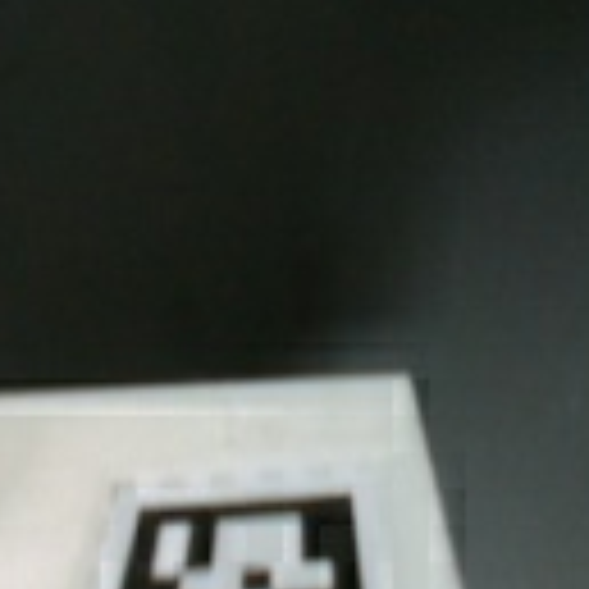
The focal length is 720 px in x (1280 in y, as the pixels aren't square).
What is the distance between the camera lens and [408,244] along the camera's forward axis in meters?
0.110

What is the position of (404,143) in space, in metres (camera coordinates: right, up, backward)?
(0.016, 0.013, -0.108)

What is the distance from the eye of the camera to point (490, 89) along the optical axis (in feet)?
0.354

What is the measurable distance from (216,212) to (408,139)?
29mm

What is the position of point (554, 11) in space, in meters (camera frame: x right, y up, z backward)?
(0.039, 0.024, -0.107)

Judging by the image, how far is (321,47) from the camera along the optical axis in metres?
0.105

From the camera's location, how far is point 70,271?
10.7cm

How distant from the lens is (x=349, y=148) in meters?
0.108

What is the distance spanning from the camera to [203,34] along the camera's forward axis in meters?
0.104

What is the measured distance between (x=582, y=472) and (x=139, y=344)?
72 mm

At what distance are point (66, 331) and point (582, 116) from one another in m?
0.080

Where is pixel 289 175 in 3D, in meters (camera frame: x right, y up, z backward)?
(-0.001, 0.010, -0.108)

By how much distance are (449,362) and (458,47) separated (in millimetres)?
27

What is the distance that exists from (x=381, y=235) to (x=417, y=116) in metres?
0.011

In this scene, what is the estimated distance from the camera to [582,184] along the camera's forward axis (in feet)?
0.363

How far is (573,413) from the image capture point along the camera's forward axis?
116 mm

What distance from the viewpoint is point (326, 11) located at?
4.13 inches

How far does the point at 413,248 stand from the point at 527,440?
0.088 ft
